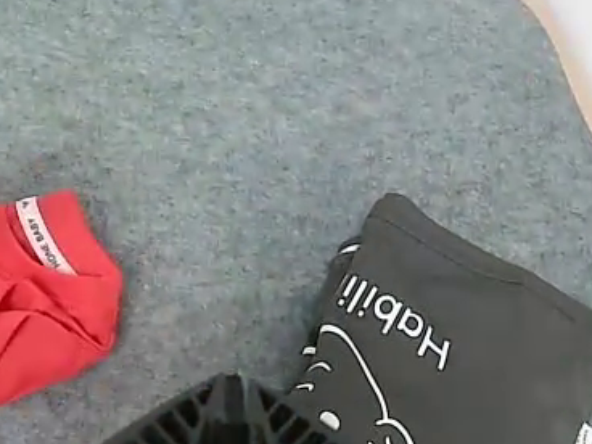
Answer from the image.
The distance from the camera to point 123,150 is four hundred twenty-seven millimetres.
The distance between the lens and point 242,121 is four hundred sixty-five millimetres.
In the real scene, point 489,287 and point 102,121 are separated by two hundred forty-five millimetres, point to point.
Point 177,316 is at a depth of three hundred eighty-four millimetres.
